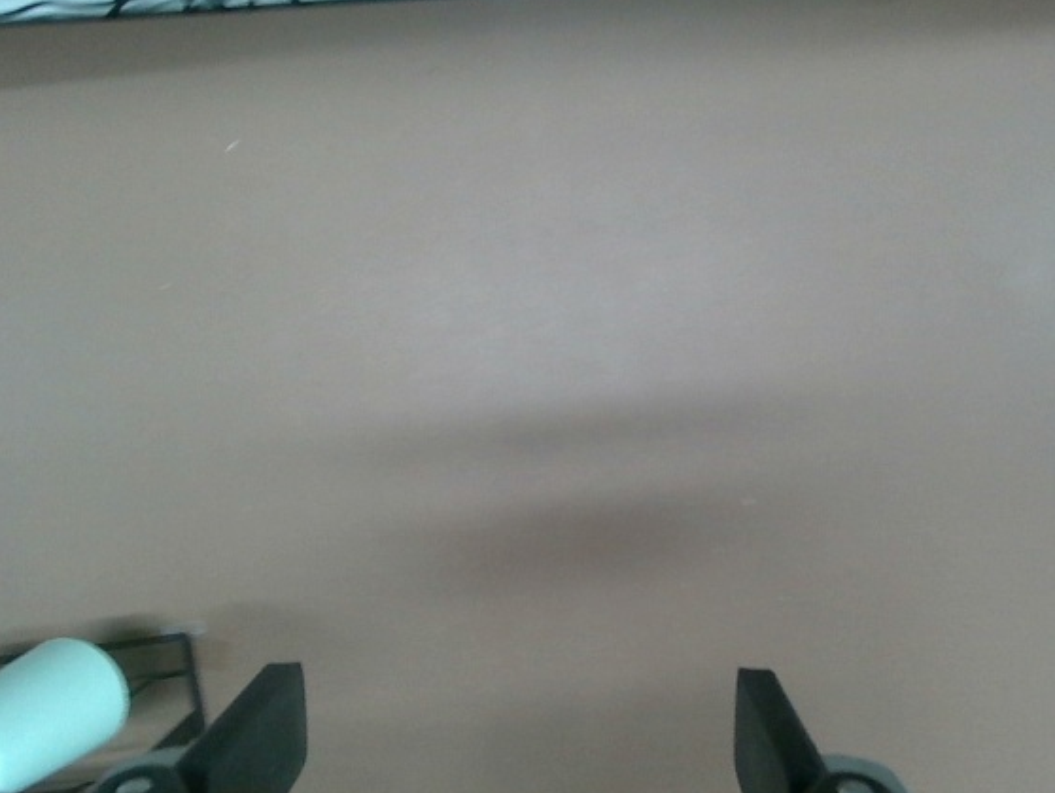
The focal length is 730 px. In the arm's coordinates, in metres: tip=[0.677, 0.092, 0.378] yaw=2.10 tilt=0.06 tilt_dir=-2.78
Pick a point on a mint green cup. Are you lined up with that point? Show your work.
Mint green cup: at (42, 712)
Spot straight below the gripper: (551, 469)
Gap right in the image ≈ -0.293 m
Gap up in the image ≈ -0.121 m
Image right, in the arm's axes = (cos(yaw), sin(yaw)) = (cos(2.10), sin(2.10)) = (-0.505, 0.863)
Image up, in the arm's axes = (-sin(yaw), cos(yaw)) = (-0.863, -0.505)
Move = gap right × image right + gap up × image up = -0.293 × (-0.505, 0.863) + (-0.121) × (-0.863, -0.505) = (0.252, -0.192) m
New position = tip + move = (0.677, 0.092) + (0.252, -0.192) = (0.929, -0.100) m
Distance to move = √(0.252² + (-0.192)²) = 0.317 m
Lined up (within 0.02 m)? 0.317 ≥ 0.02, so no
